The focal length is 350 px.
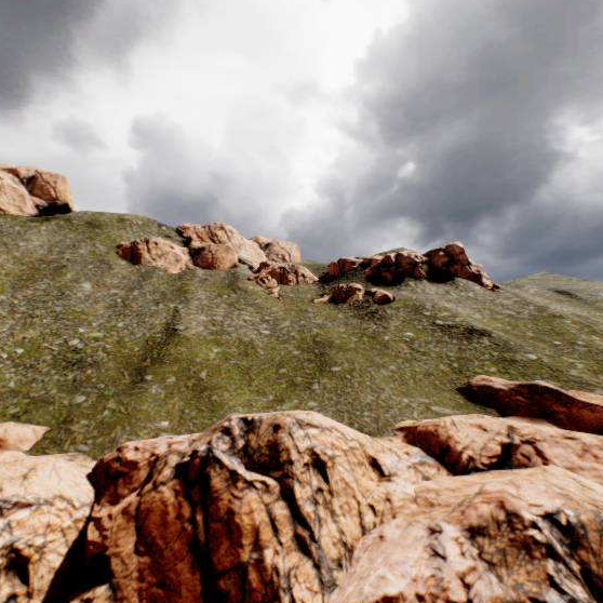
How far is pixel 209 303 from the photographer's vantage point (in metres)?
57.7

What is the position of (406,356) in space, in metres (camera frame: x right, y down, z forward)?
(13.32, 6.98, 43.34)

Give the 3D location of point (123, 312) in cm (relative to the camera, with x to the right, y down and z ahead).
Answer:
(-2718, 185, 5305)

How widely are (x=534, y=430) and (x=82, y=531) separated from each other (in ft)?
102

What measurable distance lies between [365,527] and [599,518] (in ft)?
36.3

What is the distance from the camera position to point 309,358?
4313cm

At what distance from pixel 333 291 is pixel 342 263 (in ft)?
32.8

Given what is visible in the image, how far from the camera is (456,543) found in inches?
613

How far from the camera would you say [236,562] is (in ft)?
53.0

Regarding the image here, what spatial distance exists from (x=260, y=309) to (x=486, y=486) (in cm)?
4366

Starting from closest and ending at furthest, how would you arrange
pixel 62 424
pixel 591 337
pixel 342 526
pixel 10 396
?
pixel 342 526
pixel 62 424
pixel 10 396
pixel 591 337

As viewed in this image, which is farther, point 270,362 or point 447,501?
point 270,362

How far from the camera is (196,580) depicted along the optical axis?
16.1 m

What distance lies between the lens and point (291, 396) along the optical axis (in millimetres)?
35214

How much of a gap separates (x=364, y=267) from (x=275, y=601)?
205 ft

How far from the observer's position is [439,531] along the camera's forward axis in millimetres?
16624

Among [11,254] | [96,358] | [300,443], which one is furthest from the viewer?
[11,254]

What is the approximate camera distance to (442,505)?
19.4 m

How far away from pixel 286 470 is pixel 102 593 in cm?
1033

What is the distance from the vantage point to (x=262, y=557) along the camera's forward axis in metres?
16.2

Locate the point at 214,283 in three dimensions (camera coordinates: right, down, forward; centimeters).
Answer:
(-1634, -320, 6530)

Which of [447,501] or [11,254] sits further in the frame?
[11,254]
